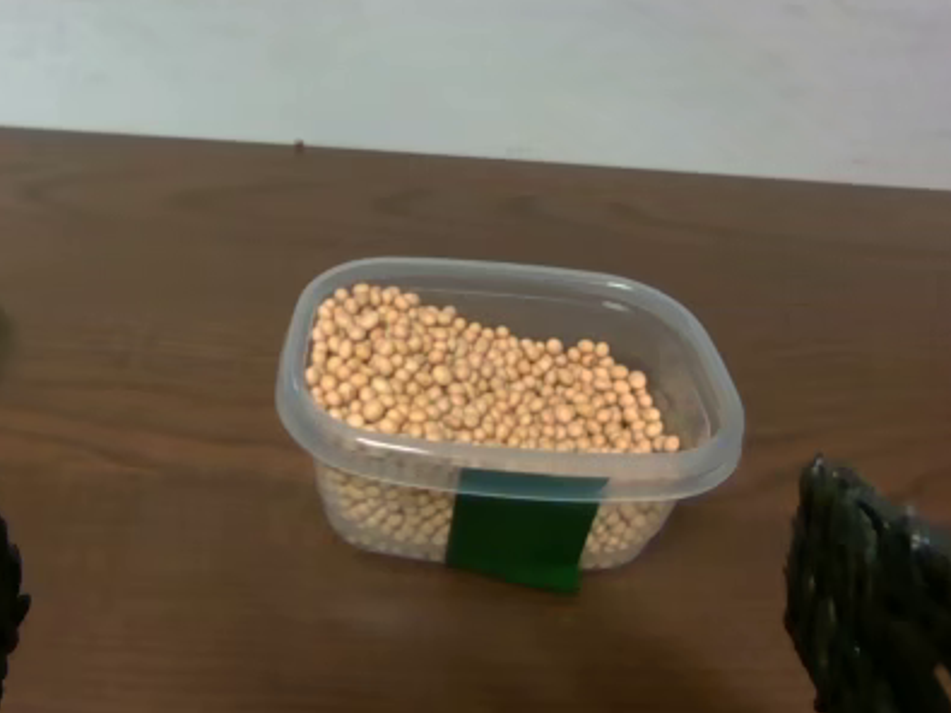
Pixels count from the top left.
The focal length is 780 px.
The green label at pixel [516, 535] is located 18.4 centimetres from the end effector's fingertips.
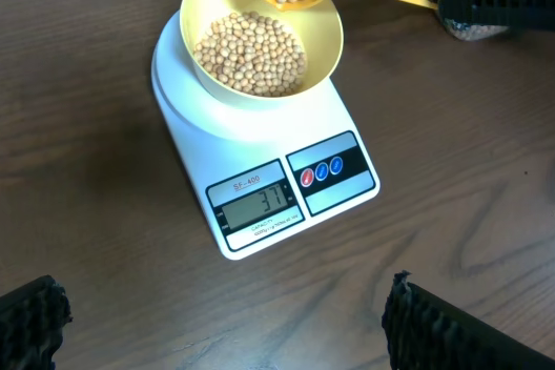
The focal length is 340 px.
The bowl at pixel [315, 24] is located 24.6 centimetres from the end effector's fingertips.
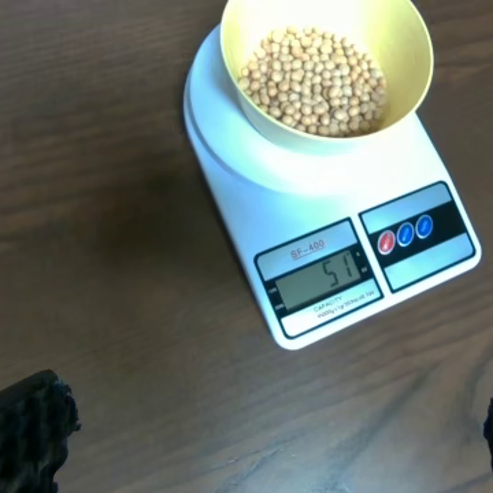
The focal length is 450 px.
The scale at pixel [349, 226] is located 19.6 centimetres from the end effector's fingertips.
